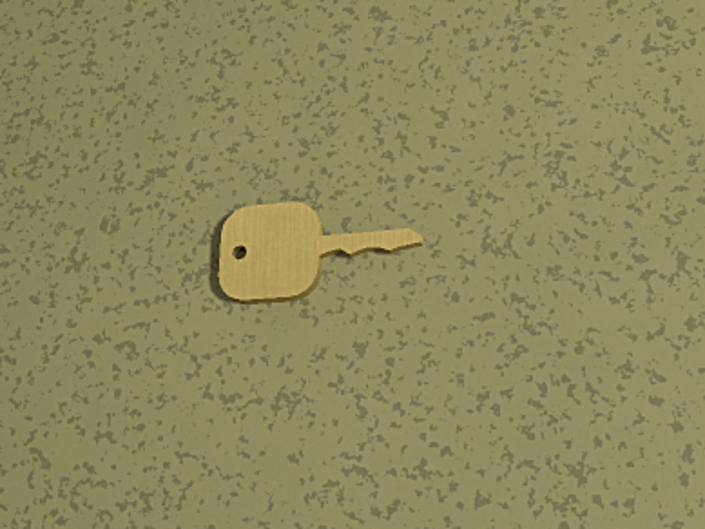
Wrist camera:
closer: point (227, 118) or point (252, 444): Point (252, 444).
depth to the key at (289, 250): 252 mm.
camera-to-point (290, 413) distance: 239 mm.
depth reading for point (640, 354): 226 mm.
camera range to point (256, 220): 258 mm.
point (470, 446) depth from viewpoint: 227 mm.
